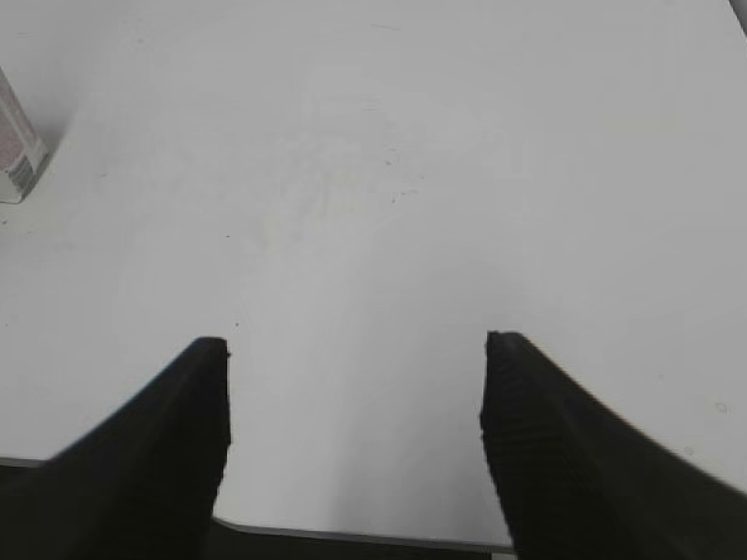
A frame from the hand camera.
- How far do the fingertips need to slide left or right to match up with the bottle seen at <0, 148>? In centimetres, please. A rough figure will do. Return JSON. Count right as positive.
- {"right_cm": -22}
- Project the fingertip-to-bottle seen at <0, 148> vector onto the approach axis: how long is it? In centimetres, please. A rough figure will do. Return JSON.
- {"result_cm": 29}
